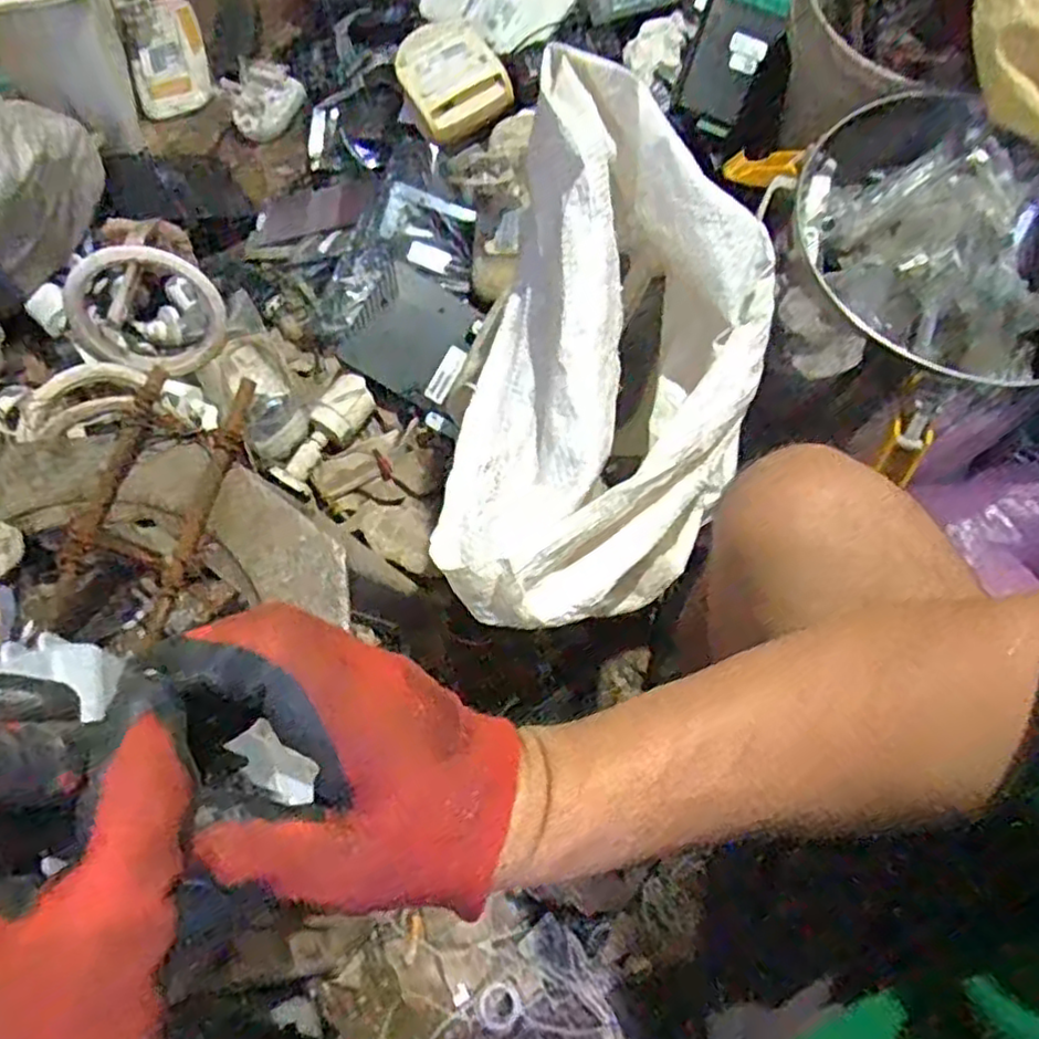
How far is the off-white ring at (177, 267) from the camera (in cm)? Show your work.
Edge pixels: (64, 311), (226, 311)
Physical size ≈ 19.5 cm
Apparent size = 226 − 64 = 162 px
Focal length ≈ 740 px
Distance = focal length × physical size / apparent size = 740 × 19.5 / 162 = 89.1 cm
